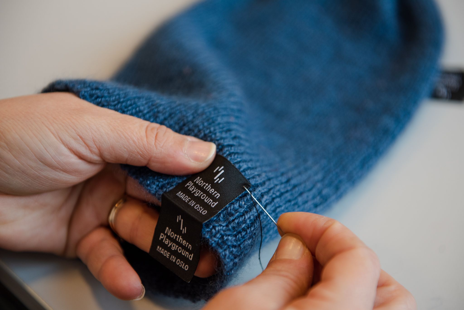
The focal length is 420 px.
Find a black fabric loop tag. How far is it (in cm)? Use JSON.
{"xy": [193, 214], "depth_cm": 15.5}
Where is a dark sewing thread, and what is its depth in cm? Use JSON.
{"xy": [261, 231], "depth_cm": 16.9}
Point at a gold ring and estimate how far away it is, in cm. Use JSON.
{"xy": [114, 212], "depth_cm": 19.7}
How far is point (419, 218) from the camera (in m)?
0.207
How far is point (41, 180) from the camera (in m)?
0.171
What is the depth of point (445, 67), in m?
0.273
